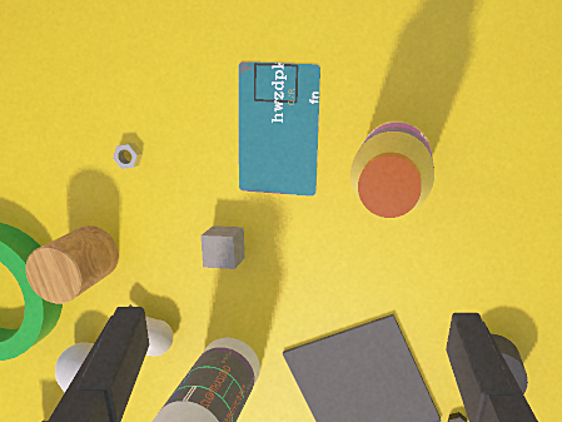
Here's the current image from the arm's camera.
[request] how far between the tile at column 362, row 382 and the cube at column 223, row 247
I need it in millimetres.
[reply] distance from the tile at column 362, row 382 to the cube at column 223, row 247 is roughly 141 mm
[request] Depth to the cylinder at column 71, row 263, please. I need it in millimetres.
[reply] The cylinder at column 71, row 263 is at a depth of 371 mm.
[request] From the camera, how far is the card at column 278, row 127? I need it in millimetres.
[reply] The card at column 278, row 127 appears at a camera distance of 366 mm.
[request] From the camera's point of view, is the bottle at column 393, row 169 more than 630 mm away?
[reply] no
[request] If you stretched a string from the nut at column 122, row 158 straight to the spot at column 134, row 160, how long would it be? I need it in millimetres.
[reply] The segment joining the nut at column 122, row 158 and the spot at column 134, row 160 has a length of 13 mm.
